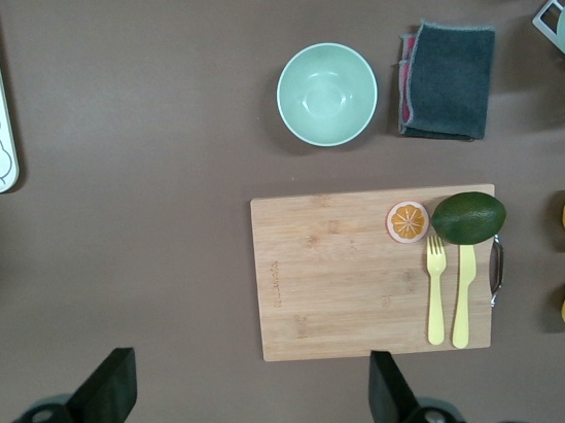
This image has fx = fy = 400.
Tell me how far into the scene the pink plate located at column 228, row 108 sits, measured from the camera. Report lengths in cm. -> not in frame
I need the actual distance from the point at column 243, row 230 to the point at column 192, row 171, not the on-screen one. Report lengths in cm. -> 10.6
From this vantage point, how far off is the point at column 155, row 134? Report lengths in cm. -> 53.9
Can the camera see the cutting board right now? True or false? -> true
